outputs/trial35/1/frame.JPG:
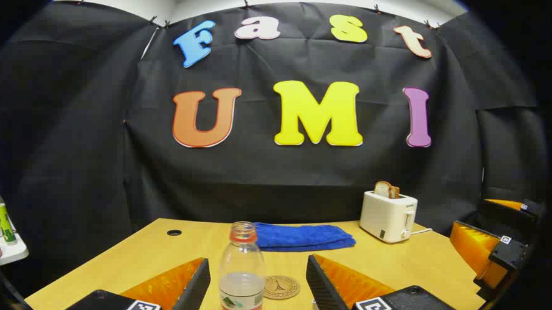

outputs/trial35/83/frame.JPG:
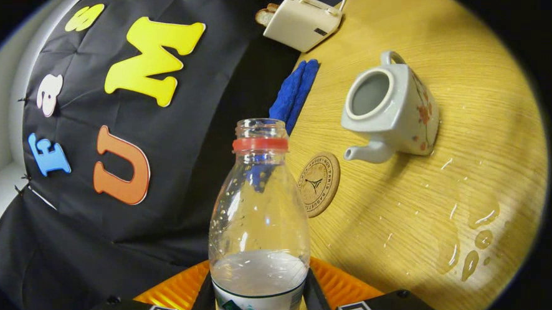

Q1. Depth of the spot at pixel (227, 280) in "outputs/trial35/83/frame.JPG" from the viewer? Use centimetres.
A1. 7.9 centimeters

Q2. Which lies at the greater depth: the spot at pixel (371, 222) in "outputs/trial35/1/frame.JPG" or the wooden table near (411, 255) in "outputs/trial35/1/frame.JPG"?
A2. the spot at pixel (371, 222) in "outputs/trial35/1/frame.JPG"

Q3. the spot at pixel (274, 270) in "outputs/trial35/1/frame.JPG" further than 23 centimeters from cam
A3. yes

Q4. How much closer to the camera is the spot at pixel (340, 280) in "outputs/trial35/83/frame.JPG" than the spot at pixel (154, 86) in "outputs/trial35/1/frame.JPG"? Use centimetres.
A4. 68.4 centimeters

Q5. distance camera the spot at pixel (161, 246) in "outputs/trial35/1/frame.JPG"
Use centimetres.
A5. 44.5 centimeters

